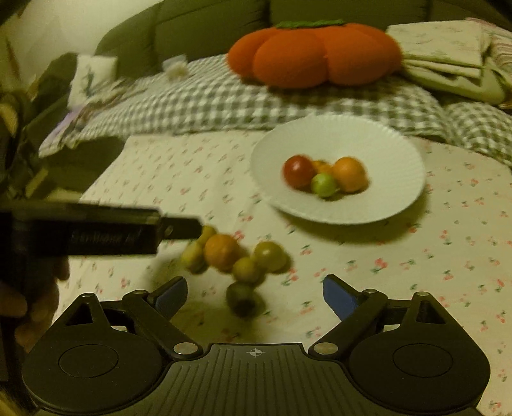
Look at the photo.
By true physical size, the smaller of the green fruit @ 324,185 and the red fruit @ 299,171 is the green fruit.
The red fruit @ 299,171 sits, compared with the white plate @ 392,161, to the left in the photo.
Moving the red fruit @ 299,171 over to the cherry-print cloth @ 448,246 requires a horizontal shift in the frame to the right.
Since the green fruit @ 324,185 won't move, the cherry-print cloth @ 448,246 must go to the left in the image to meet it.
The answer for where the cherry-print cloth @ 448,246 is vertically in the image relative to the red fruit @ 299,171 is down.
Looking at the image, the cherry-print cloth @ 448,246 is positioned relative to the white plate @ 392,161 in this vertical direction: down.
